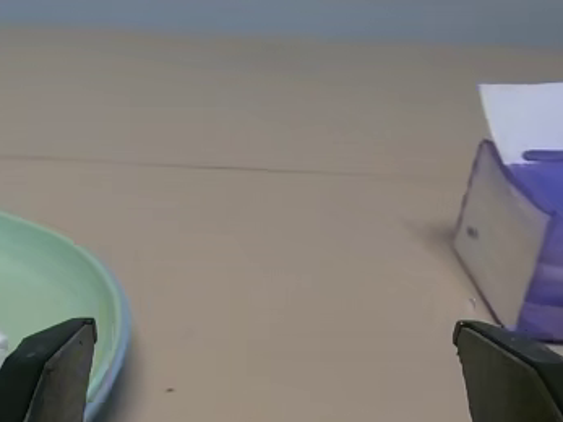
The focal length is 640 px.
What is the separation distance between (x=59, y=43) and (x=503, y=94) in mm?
734

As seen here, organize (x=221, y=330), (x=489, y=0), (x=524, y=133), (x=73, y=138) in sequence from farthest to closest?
(x=489, y=0), (x=73, y=138), (x=524, y=133), (x=221, y=330)

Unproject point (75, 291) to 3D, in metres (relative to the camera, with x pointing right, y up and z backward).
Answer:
(-0.077, -0.030, -0.230)

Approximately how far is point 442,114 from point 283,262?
350 mm

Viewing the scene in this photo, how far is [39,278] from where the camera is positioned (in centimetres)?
24.0

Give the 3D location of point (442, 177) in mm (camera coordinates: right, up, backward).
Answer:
(107, 21, -448)

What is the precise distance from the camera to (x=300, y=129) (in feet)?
1.77

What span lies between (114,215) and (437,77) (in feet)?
1.73

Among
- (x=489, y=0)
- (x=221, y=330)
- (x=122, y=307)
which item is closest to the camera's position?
(x=122, y=307)

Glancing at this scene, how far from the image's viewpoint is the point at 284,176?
1.413 ft

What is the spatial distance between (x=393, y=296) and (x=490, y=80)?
0.56 metres

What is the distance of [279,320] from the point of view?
0.26 meters

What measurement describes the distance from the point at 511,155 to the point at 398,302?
78mm

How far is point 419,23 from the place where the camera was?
1.34 meters

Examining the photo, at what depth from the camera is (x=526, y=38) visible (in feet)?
4.49

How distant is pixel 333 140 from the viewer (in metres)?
0.52

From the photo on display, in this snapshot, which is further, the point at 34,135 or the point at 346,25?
the point at 346,25

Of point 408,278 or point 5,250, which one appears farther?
point 408,278

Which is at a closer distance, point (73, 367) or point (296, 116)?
point (73, 367)

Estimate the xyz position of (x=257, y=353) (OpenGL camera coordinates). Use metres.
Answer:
(-0.010, -0.054, -0.241)

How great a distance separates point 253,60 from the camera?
818 millimetres

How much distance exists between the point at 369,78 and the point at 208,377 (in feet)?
1.89

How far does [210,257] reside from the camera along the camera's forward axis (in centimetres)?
31.2
